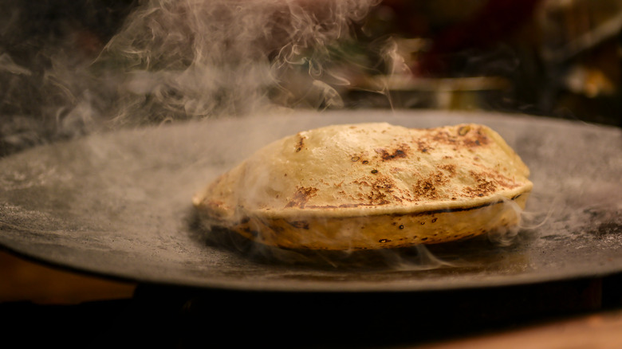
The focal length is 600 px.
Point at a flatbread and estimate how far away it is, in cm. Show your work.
Pixel: (369, 187)
Edges: (192, 199), (527, 178)
Span in pixels = sqrt((527 - 192)^2 + (199 - 178)^2) = 336 px
Actual span: about 15.5 cm
Depth = focal length * actual span / span in pixels = 600 * 15.5 / 336 = 27.7 cm
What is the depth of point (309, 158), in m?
0.281
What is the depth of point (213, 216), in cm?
29.8
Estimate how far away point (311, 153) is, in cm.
28.3
